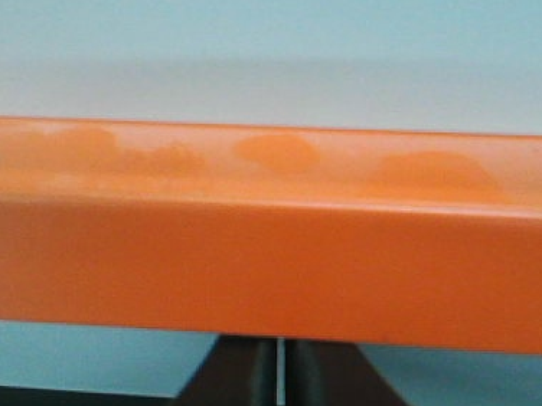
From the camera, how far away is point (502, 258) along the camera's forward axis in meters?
0.088

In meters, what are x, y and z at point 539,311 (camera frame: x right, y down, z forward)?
(0.034, 0.014, 0.093)

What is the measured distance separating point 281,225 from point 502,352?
0.115ft

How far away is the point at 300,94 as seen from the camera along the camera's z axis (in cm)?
10.3

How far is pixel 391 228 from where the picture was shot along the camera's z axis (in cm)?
8.8

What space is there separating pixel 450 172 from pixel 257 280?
0.096 ft

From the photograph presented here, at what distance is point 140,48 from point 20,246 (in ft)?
0.106

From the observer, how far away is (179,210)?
91 mm

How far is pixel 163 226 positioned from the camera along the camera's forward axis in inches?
3.61

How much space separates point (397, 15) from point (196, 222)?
38 mm

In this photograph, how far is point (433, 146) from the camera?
0.330ft

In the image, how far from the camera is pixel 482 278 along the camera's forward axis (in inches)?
3.56

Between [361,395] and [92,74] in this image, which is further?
[92,74]

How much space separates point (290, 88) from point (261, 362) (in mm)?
39

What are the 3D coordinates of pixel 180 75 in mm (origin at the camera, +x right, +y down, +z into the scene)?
(-13, -19, 104)

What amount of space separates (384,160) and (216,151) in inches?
0.92

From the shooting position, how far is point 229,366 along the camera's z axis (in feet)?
0.297

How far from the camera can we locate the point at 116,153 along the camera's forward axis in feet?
0.330

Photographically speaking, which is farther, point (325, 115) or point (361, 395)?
point (325, 115)

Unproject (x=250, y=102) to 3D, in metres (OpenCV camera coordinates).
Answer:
(-0.003, -0.015, 0.105)
